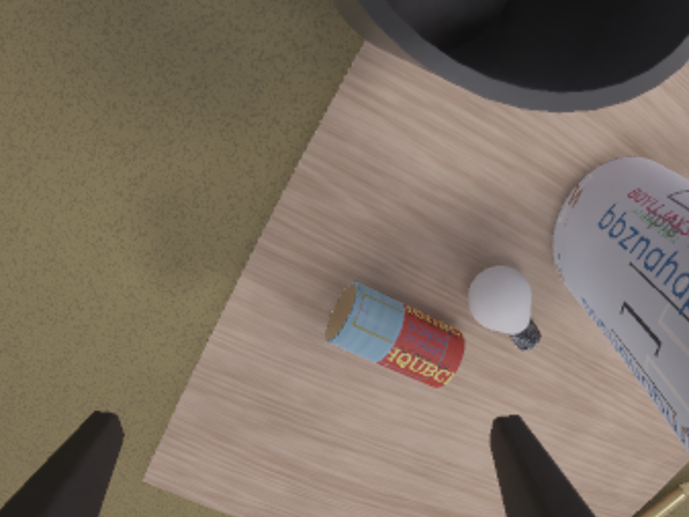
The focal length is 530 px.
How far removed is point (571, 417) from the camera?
0.248m

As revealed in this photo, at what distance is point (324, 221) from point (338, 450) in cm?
12.2

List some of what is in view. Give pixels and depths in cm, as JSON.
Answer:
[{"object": "bulb", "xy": [503, 305], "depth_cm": 18.8}, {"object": "battery", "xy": [395, 336], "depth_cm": 19.3}]

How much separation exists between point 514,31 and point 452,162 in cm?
6.1

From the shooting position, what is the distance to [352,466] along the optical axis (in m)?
0.257

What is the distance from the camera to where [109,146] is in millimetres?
187

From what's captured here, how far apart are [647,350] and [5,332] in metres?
0.272

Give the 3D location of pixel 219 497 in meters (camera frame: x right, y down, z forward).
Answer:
(-0.069, 0.134, 0.268)

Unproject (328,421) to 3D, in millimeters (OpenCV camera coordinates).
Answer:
(-8, 78, 243)

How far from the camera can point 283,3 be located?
0.167 meters

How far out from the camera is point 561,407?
24.4 cm

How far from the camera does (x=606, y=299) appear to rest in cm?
15.5

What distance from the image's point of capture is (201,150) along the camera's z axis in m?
0.189

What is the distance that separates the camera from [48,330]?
8.77 inches
